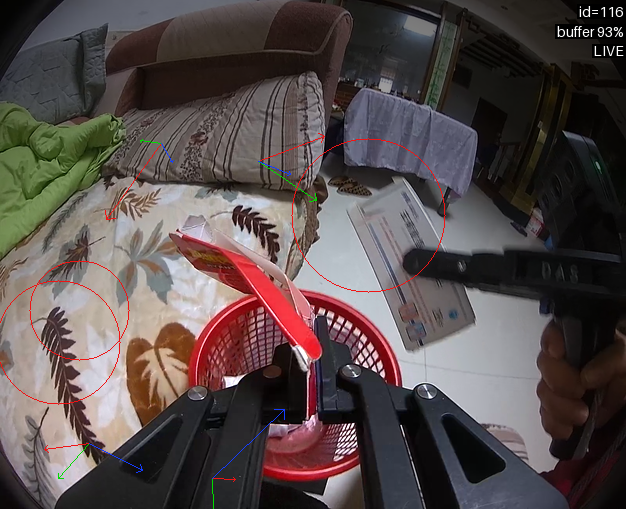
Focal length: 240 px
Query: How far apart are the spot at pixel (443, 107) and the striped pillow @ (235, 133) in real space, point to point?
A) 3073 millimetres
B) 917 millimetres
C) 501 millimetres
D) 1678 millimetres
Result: A
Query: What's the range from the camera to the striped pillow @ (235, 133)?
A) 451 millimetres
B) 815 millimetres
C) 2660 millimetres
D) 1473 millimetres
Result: A
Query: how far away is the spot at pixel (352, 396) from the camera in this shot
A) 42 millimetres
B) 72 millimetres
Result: B
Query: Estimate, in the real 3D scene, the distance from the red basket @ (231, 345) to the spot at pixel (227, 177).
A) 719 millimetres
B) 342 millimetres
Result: B
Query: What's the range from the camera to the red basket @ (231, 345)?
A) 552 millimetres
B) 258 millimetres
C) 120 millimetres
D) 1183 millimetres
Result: B
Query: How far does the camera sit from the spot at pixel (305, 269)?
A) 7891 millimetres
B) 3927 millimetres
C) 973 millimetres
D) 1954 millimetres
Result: C
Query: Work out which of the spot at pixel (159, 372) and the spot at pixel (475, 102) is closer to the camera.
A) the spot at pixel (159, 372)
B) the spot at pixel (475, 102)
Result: A
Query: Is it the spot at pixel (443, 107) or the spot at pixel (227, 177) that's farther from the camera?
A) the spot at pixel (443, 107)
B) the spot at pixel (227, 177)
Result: A
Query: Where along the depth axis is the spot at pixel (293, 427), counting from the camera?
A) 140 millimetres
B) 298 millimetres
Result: B
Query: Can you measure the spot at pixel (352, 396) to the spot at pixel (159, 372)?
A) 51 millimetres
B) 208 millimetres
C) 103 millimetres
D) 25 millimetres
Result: B
